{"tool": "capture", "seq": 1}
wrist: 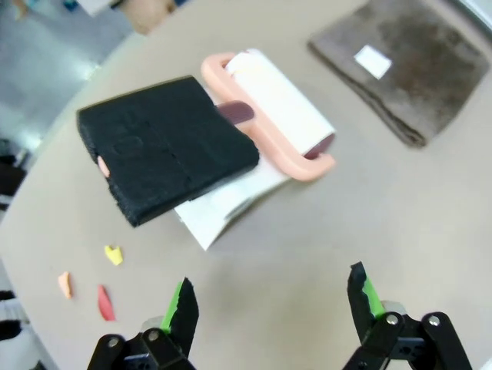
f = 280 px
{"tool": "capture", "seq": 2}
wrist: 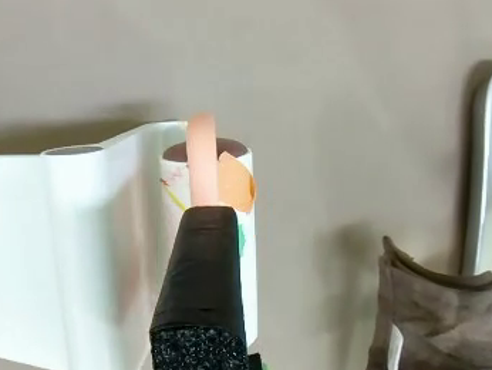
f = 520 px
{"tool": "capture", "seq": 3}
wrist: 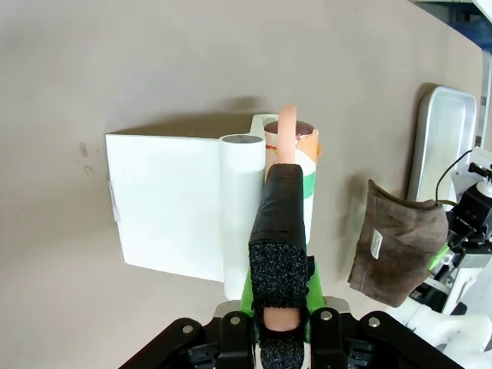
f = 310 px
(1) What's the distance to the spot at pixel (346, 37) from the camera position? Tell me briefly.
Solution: The depth is 30.0 centimetres.
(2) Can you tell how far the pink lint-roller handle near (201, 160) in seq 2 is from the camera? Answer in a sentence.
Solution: The camera is 17.9 centimetres from the pink lint-roller handle near (201, 160) in seq 2.
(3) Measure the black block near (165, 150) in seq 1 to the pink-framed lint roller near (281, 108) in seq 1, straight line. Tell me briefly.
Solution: It's about 10.0 centimetres.
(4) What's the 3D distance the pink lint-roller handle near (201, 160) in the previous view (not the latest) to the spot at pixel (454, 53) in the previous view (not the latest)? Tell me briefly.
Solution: 33.7 centimetres
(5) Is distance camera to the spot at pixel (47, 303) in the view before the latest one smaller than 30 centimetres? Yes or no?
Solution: yes
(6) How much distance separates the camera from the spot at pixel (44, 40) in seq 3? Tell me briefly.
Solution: About 15.4 centimetres.
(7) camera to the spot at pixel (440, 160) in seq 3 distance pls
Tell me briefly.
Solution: It's about 53.5 centimetres away.
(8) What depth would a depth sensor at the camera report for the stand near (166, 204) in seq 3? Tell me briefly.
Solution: Approximately 20.1 centimetres.
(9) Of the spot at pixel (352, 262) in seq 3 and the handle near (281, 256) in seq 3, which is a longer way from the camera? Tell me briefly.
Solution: I'd go with the spot at pixel (352, 262) in seq 3.
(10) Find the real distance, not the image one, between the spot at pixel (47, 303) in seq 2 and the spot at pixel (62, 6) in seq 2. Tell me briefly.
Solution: About 15.0 centimetres, straight-line.
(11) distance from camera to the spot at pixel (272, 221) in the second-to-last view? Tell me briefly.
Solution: Around 34.4 centimetres.
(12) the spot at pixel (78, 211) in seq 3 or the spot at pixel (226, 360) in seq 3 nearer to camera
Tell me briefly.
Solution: the spot at pixel (226, 360) in seq 3
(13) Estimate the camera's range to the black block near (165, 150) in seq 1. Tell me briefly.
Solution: Roughly 14.7 centimetres from the viewpoint.
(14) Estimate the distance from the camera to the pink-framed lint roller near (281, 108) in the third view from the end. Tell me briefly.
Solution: 20.5 centimetres, roughly.
